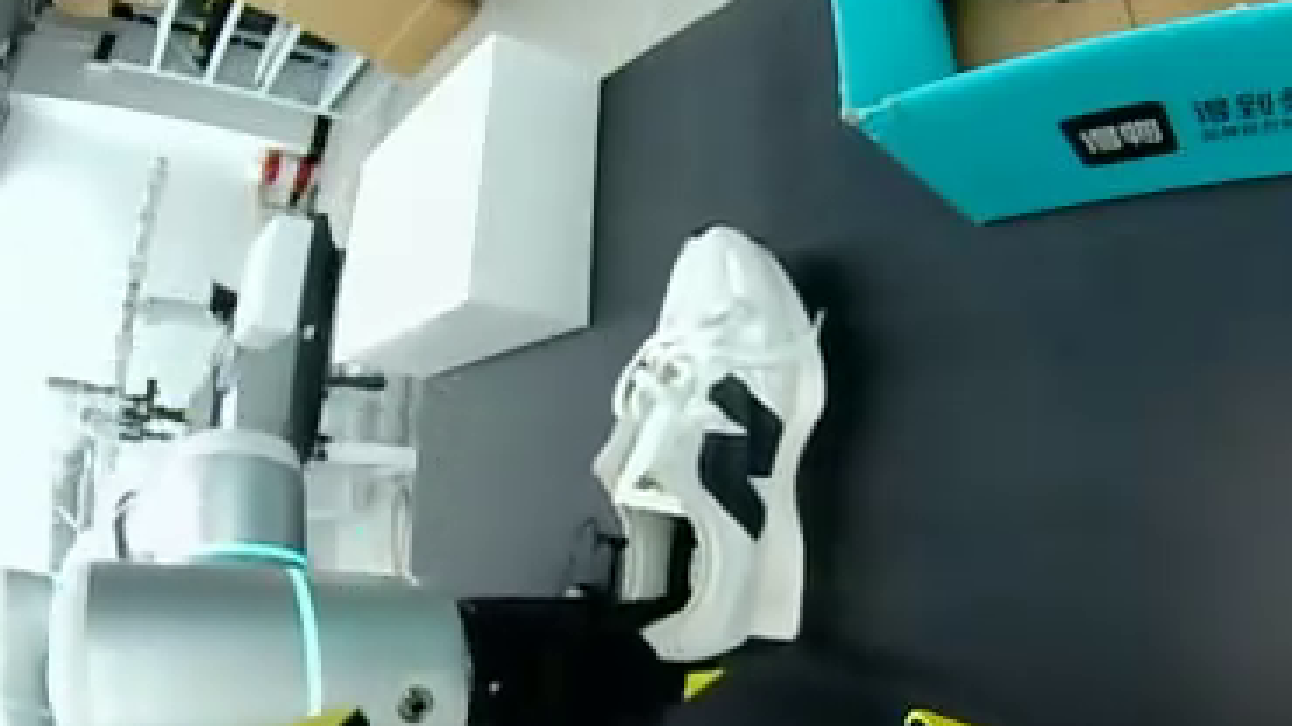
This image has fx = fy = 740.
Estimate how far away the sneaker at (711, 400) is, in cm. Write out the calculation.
Real span: about 27.6 cm
Edge pixels: (685, 662), (729, 231)
Span in the image = sqrt((729 - 685)^2 + (662 - 231)^2) = 433 px
Distance from the camera = focal length * real span / span in the image = 740 * 27.6 / 433 = 47.2 cm
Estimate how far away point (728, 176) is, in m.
0.603
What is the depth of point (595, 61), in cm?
216.7
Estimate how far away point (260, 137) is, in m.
4.294
